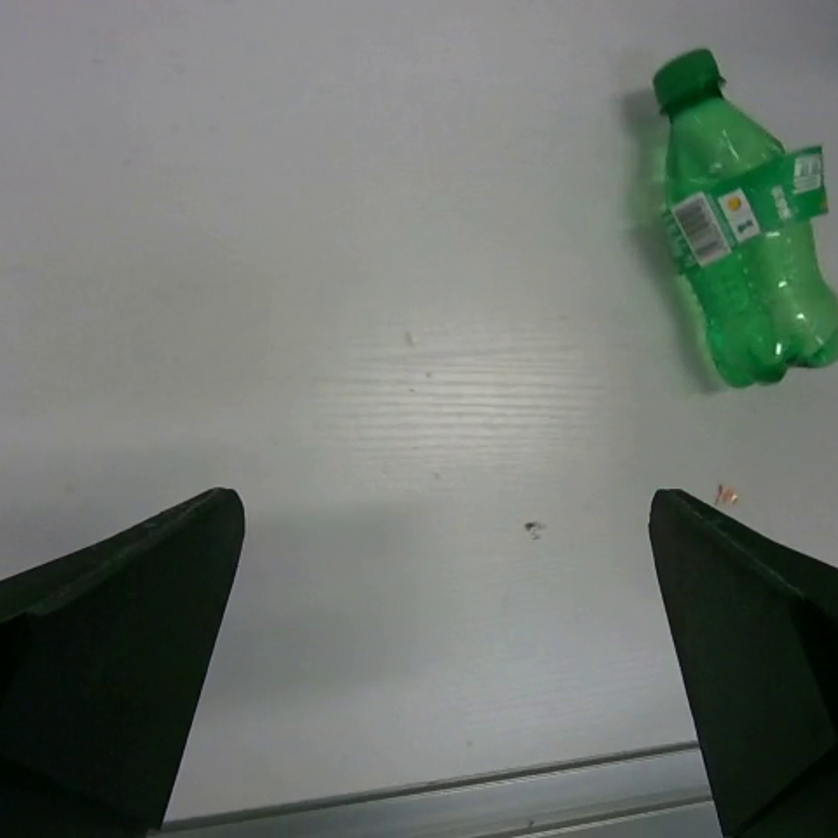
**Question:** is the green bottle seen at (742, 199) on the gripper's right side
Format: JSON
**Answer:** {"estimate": true}

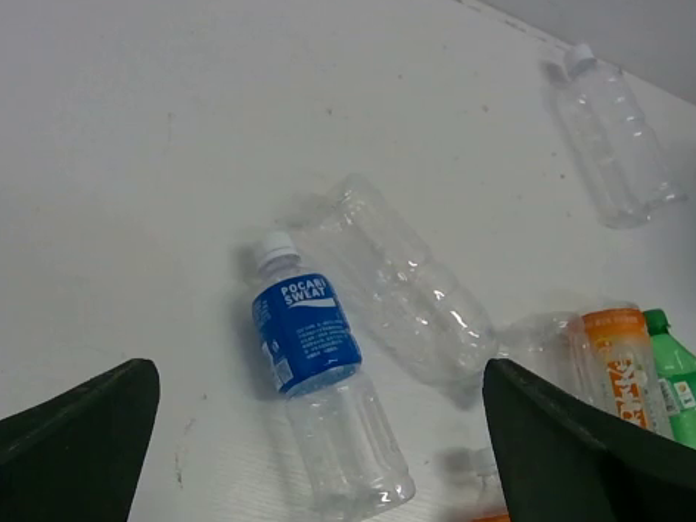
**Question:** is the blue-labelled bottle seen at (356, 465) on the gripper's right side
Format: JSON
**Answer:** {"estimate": true}

